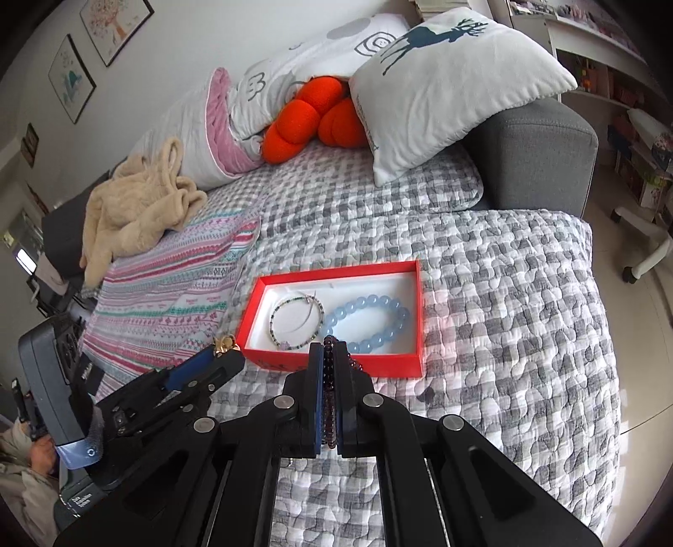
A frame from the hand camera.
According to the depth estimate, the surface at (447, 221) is thirty-two centimetres from the camera.
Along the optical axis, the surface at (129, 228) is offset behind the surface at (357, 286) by fifty-two centimetres.
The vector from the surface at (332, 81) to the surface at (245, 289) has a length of sixty centimetres.
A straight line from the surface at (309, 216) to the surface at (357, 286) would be twenty-six centimetres long.
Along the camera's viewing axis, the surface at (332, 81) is fifty-five centimetres out.
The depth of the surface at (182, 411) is twelve centimetres.
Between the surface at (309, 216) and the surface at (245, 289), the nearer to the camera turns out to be the surface at (245, 289).
